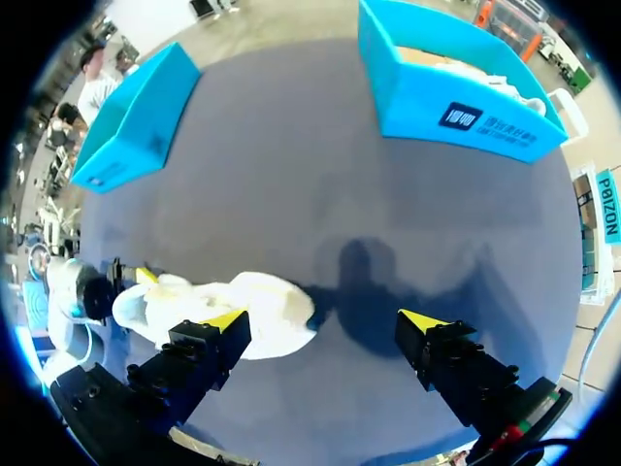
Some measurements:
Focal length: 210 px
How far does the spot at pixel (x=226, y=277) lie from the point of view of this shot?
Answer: 26.4 cm
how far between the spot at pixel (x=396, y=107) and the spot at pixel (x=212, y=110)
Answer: 34.1 cm
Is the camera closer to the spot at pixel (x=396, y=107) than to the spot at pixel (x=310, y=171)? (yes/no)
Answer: Yes
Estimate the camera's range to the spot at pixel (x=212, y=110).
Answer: 30.4 cm
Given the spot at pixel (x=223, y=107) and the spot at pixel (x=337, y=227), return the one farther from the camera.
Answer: The spot at pixel (x=223, y=107)
